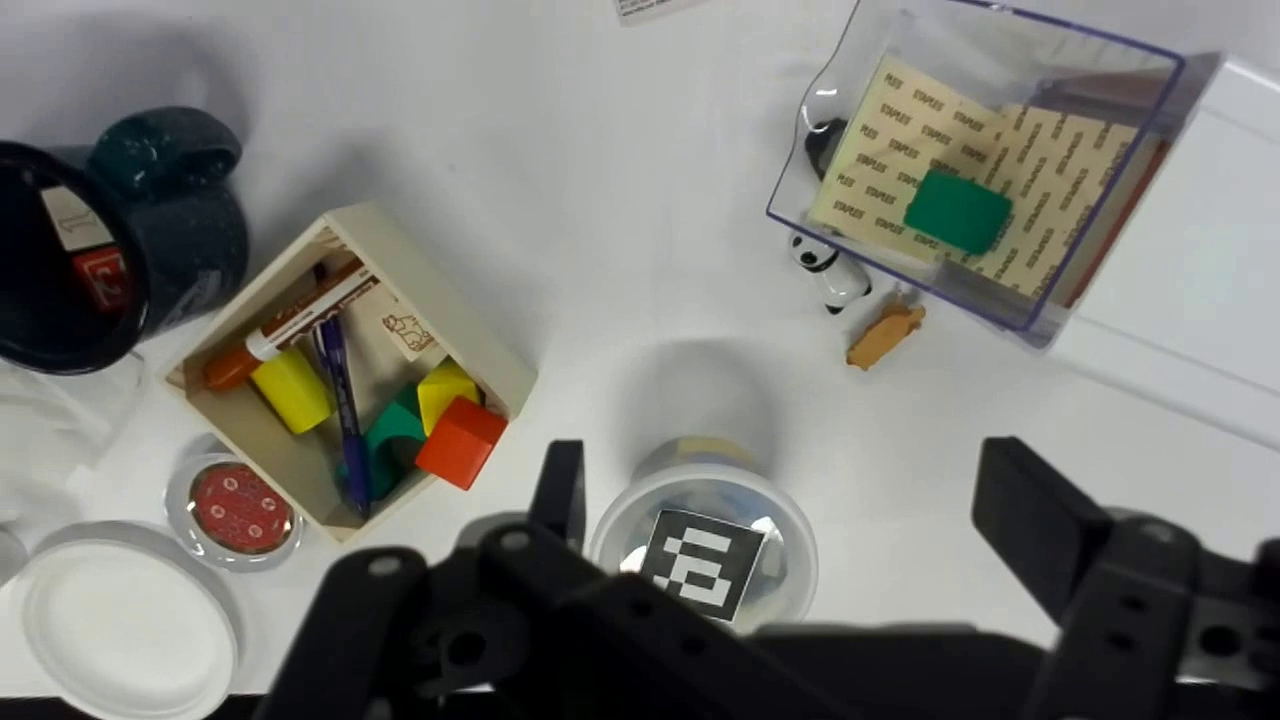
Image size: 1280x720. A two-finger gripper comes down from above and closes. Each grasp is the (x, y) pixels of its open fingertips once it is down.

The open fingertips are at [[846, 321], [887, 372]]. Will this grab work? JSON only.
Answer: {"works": true}

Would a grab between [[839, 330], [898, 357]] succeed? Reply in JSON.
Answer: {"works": true}

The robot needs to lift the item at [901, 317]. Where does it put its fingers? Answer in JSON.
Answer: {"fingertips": [[856, 320], [892, 354]]}

